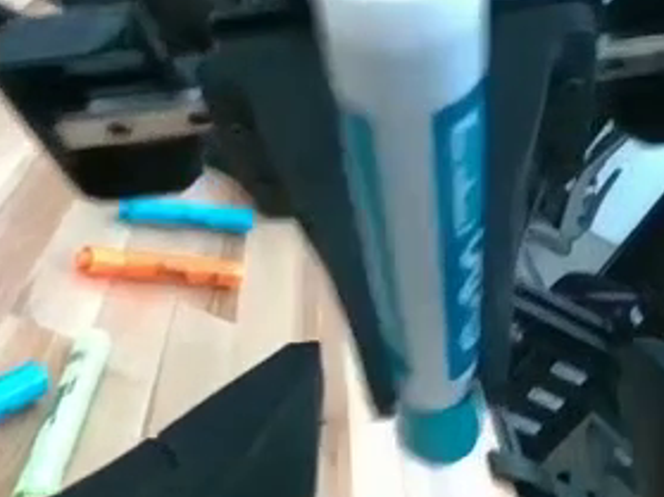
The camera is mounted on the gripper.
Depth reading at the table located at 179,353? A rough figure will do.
Depth: 49 centimeters.
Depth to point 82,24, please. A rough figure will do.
Somewhere near 18 centimeters.
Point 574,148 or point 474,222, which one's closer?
Point 474,222, I think.
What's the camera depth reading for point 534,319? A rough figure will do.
It's 80 centimeters away.
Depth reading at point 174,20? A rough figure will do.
Its depth is about 65 centimeters.
